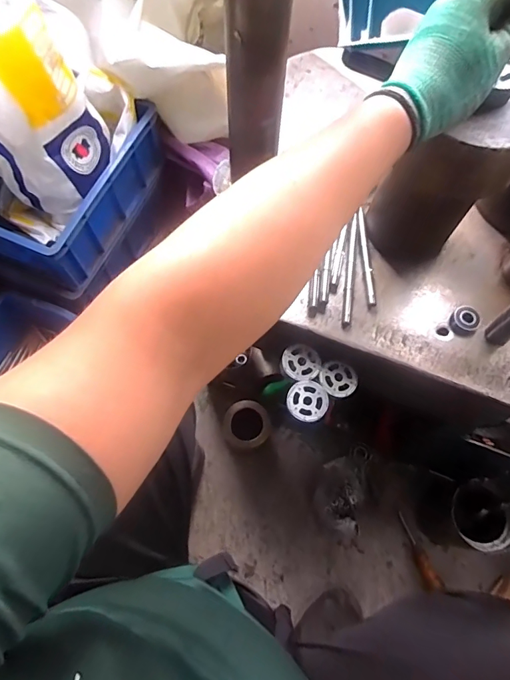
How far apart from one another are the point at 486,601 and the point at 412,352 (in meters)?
0.275

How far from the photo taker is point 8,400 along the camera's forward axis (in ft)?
0.703

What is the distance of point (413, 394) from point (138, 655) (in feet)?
2.416

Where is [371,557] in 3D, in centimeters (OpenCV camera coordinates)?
(22.4, 42.1, 84.0)

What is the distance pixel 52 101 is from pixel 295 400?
2.066 ft

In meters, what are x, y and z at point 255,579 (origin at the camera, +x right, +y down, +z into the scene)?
(0.001, 0.461, 0.834)

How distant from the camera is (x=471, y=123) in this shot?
0.392 m

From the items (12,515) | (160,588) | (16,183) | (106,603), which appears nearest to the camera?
(12,515)

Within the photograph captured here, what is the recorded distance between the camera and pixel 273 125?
518mm

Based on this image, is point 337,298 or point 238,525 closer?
point 337,298

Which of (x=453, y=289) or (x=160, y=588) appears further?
(x=453, y=289)

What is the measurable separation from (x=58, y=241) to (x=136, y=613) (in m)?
0.635

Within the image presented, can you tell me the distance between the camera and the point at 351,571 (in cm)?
82.5

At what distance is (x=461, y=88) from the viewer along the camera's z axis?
33.1 cm

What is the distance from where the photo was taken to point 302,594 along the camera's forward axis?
820 mm

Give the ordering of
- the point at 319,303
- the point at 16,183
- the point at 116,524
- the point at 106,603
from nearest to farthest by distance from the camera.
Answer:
the point at 106,603, the point at 116,524, the point at 319,303, the point at 16,183

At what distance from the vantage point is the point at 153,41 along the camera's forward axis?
0.814 metres

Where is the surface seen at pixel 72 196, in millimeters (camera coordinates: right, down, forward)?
(-362, -284, 860)

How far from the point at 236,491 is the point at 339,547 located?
9.02 inches

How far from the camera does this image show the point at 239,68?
1.463ft

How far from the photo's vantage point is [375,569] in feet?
2.767

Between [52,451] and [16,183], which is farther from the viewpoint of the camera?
[16,183]

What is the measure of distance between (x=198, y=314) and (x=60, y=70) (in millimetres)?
693
